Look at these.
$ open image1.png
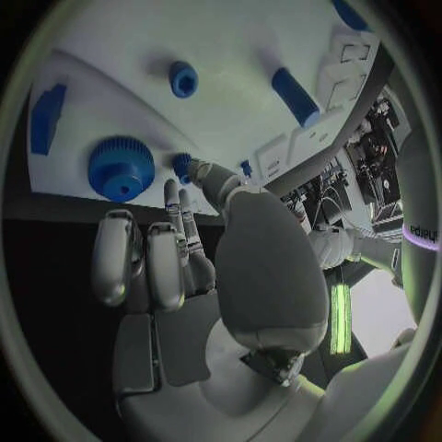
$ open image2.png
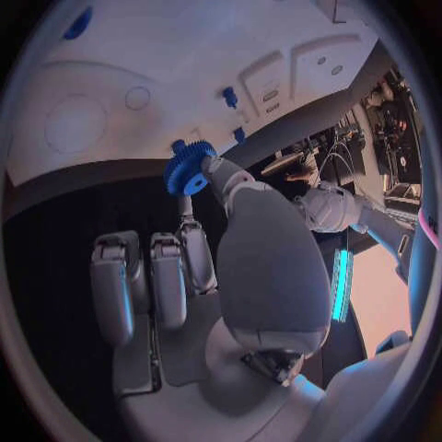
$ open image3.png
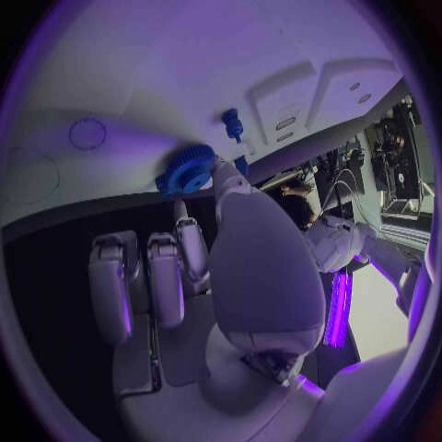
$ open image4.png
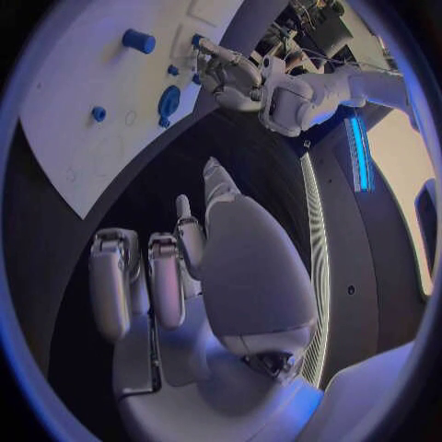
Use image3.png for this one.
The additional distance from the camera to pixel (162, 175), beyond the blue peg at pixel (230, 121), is 4.9 centimeters.
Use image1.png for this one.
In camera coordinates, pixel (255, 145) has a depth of 15.2 centimeters.
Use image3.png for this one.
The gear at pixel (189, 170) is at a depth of 11.3 centimeters.
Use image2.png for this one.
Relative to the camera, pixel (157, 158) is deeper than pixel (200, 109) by 6.7 centimeters.
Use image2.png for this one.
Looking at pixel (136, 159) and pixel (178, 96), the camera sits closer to pixel (178, 96).
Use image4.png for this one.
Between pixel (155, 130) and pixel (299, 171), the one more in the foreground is pixel (155, 130).
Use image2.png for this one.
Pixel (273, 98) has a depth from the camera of 14.4 centimeters.
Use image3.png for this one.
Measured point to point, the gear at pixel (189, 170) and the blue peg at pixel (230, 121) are 5.2 centimeters apart.
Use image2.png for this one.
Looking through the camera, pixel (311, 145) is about 95.3 centimeters away.
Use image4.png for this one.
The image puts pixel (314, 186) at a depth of 185.0 centimeters.
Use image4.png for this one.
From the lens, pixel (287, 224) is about 128.6 centimeters away.
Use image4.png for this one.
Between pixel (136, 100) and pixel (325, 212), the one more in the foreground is pixel (136, 100).
